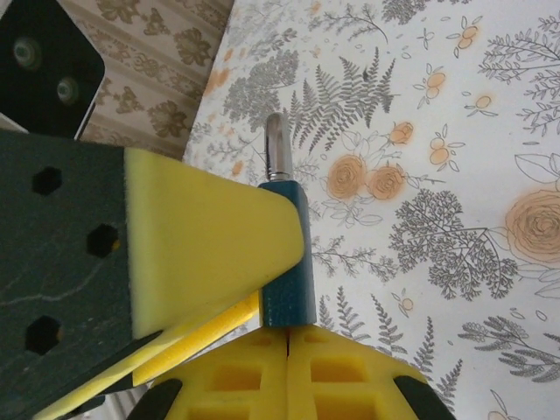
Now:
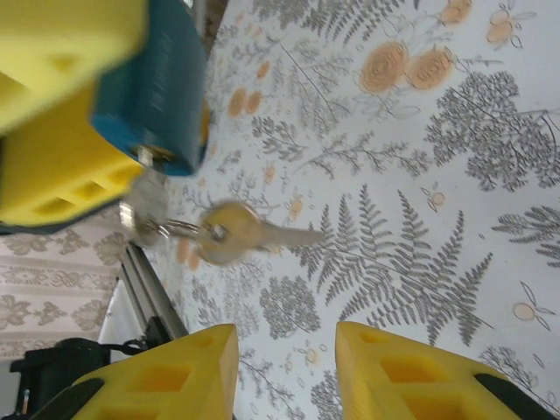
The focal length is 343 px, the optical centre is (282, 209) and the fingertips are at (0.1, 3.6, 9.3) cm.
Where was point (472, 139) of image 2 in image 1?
[430, 250]
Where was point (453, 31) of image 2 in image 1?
[402, 150]
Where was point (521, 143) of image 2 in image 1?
[471, 256]
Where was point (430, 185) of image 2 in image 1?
[399, 290]
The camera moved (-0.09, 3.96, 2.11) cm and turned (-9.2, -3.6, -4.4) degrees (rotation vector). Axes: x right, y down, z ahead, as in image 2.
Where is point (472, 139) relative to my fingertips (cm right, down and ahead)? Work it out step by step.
Same point in image 1: (430, 250)
Lens distortion: small
Without the rotation = (430, 250) rotated by (9.2, 3.6, 4.4) degrees = (453, 207)
Parallax in y = 207 − 139 = 68 px
Pixels from centre = 207 − 209 = -2 px
Depth = (focal length × move down − pixels from centre × move ahead) / parallax = (343 × 3.96 − (-2) × 2.11) / 68 = (1358.28 − (-4.22)) / 68 = 1362.5 / 68 = 20.0 cm
Right of the camera = (x − centre x) × depth / focal length = (472 − 282) × 20.0 / 343 = 11.1 cm
Down from the camera = (y − centre y) × depth / focal length = (139 − 209) × 20.0 / 343 = -4.1 cm
Offset = (right, down, depth) − fingertips = (11.1, -4.1, 20.0) − (0.1, 3.6, 9.3) = (11.0, -7.7, 10.7) cm
Would closing now pinch that exact spot? no
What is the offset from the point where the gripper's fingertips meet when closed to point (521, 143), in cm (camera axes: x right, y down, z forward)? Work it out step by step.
Same point in image 1: (471, 256)
Lens distortion: small
Without the rotation = (471, 256) rotated by (9.2, 3.6, 4.4) degrees = (495, 217)
Parallax in y = 217 − 143 = 74 px
Pixels from centre = 217 − 209 = 8 px
Depth = (focal length × move down − pixels from centre × move ahead) / parallax = (343 × 3.96 − 8 × 2.11) / 74 = (1358.28 − 16.88) / 74 = 1341.4 / 74 = 18.1 cm
Right of the camera ≈ 12.8 cm
Down from the camera ≈ -3.6 cm
Offset = (right, down, depth) − fingertips = (12.8, -3.6, 18.1) − (0.1, 3.6, 9.3) = (12.7, -7.2, 8.8) cm
Would closing now pinch that exact spot? no
